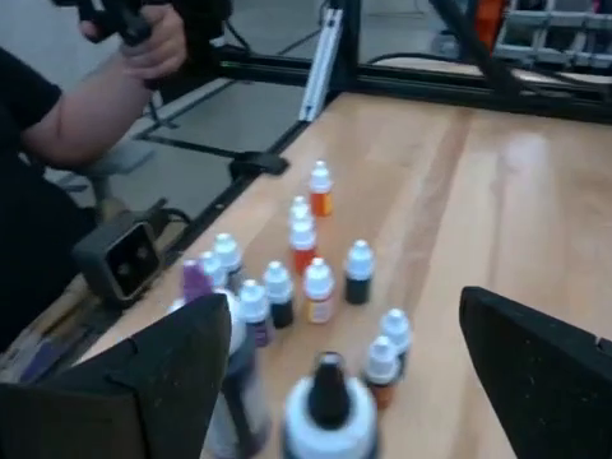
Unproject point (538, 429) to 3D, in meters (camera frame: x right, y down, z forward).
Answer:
(0.044, 0.038, 0.077)

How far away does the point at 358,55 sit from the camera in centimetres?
57.2

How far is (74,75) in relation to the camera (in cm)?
212.7

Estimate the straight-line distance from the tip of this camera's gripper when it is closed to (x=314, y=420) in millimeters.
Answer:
41

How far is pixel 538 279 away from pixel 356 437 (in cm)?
23.2

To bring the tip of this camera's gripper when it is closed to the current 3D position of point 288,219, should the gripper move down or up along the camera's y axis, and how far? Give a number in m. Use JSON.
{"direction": "up", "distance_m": 0.027}

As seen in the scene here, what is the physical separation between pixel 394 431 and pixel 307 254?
0.128m

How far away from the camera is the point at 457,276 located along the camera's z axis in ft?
0.979

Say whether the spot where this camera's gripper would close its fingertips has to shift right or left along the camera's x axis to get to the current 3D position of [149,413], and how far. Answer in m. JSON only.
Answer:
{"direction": "left", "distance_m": 0.035}

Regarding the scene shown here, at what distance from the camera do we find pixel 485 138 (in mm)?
465

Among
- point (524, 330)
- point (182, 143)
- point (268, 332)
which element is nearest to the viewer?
point (524, 330)

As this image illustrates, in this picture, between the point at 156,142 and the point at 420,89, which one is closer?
the point at 420,89

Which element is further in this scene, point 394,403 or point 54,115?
point 54,115

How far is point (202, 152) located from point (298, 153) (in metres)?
1.921

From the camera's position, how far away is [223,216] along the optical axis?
1.206ft

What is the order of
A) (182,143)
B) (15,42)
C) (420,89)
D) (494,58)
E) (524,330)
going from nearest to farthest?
(524,330), (494,58), (420,89), (15,42), (182,143)

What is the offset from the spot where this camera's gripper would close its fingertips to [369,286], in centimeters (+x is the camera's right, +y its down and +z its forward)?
(3.1, 1.9, 16.6)

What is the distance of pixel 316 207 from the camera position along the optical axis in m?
0.358

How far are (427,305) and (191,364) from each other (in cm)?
22.6

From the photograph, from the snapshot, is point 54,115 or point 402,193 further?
point 54,115

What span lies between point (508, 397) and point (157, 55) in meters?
0.580

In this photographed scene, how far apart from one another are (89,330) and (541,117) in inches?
20.90

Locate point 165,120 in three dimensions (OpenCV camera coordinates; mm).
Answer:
(-879, -679, 2579)

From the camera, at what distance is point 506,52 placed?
1902 mm

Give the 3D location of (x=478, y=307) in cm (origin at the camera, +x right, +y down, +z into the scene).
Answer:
(4.1, 1.9, 9.7)

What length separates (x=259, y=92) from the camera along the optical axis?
2914mm

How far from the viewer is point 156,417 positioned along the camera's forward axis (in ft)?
0.214
